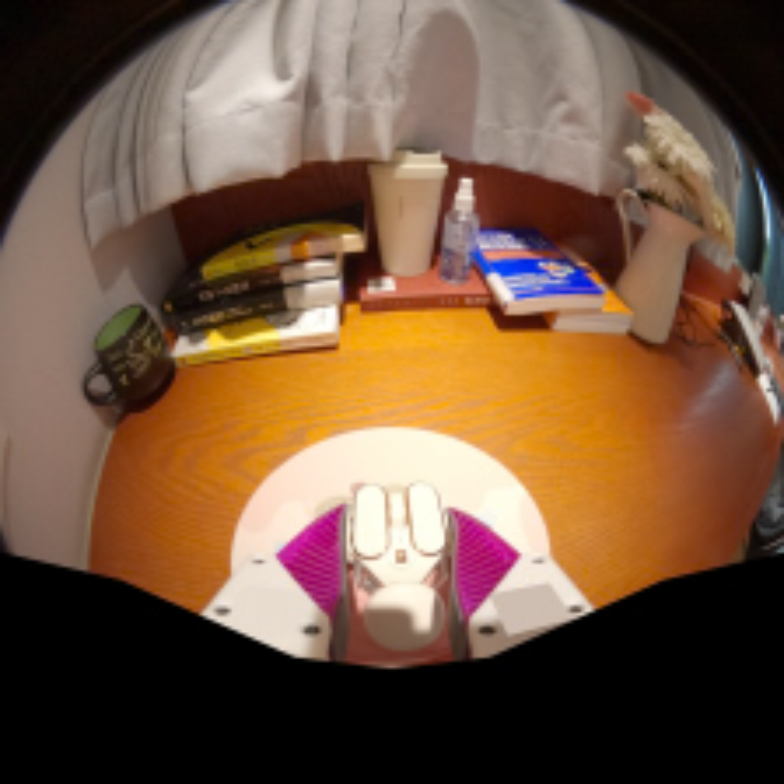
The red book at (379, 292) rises 2.6 centimetres from the work surface.
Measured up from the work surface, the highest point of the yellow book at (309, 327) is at 2.9 centimetres.
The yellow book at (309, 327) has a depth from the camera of 30.9 centimetres.
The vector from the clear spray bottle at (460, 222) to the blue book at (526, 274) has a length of 10.6 centimetres.
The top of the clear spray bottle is 13.5 centimetres above the work surface.
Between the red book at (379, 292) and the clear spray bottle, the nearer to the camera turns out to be the clear spray bottle.
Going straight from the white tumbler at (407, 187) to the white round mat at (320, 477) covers 29.8 centimetres.
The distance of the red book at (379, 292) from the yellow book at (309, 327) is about 9.9 centimetres.
